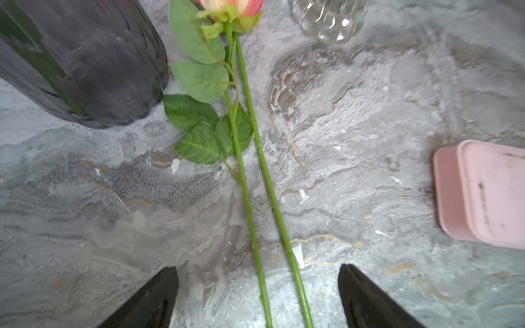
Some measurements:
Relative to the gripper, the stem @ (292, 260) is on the right.
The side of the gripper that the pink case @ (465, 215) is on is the right.
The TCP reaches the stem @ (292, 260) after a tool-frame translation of 0.03 m right, 0.05 m down and 0.04 m forward.
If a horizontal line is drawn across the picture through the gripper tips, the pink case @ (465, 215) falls above it.
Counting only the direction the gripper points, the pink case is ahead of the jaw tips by 0.06 m.
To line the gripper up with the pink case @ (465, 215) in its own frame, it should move 0.18 m right and 0.02 m down.
